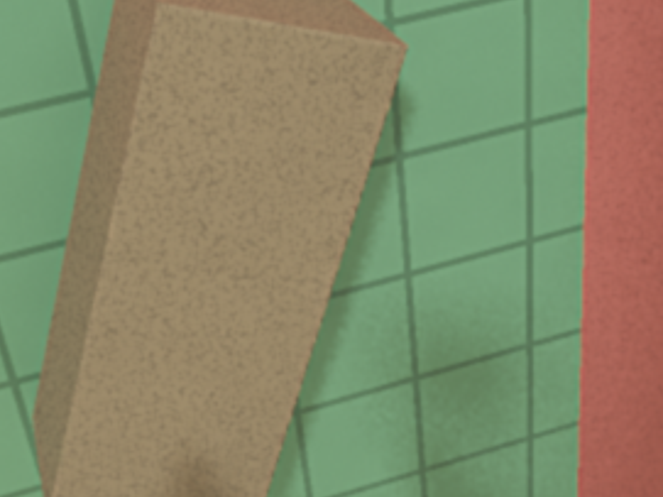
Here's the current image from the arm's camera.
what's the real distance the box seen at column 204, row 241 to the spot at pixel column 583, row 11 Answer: About 13.2 centimeters apart.
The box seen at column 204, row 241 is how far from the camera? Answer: Maybe 24.1 centimeters.
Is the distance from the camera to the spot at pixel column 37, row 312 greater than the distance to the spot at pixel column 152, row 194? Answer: yes
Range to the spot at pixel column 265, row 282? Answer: Around 25.2 centimeters.
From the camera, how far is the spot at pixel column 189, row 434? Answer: Roughly 26.7 centimeters.
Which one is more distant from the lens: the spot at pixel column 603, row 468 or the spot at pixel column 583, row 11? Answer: The spot at pixel column 603, row 468 is the farther one.
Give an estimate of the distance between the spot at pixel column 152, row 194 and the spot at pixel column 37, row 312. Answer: Close to 7.6 centimeters.
